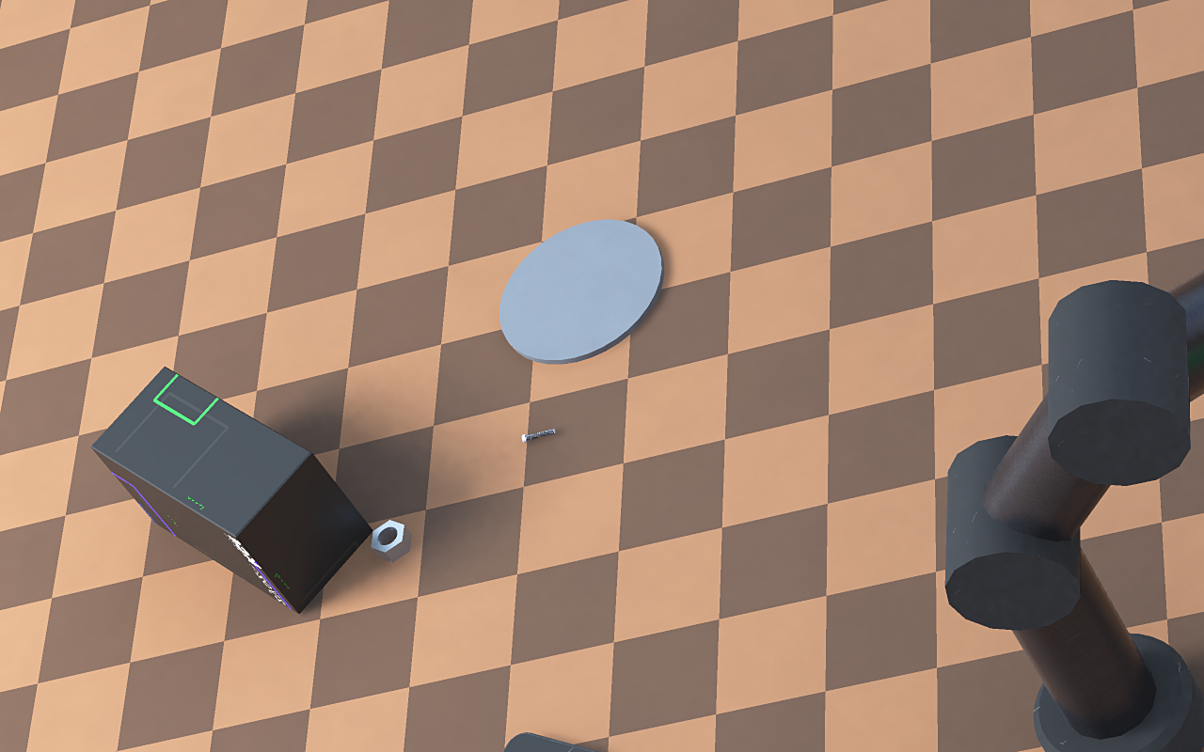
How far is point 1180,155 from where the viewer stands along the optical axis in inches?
83.41

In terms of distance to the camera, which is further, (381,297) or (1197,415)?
(381,297)

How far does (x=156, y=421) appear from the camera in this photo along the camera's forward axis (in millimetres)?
2209

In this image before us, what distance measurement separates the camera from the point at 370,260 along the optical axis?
2335 millimetres

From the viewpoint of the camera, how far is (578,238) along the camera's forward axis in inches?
89.23

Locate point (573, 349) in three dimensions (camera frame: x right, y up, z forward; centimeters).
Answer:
(-1.6, 1.5, 221.3)

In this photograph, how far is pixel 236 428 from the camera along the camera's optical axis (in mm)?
2179

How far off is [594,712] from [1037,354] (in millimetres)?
299

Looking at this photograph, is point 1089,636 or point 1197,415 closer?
point 1089,636

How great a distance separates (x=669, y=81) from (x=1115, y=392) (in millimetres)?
718

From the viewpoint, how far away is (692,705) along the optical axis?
2.026 m

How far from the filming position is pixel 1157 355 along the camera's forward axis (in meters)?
1.666

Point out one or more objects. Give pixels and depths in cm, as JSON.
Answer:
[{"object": "box", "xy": [232, 489], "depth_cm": 215.1}, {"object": "nut", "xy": [388, 535], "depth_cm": 218.4}]

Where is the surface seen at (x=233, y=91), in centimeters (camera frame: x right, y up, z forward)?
(-23.2, 17.9, 248.4)

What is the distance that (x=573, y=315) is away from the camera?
7.316 ft

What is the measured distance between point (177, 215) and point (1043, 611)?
0.833 metres

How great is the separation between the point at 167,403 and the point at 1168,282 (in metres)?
0.564

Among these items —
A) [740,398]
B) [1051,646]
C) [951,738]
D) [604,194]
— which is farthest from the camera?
[604,194]
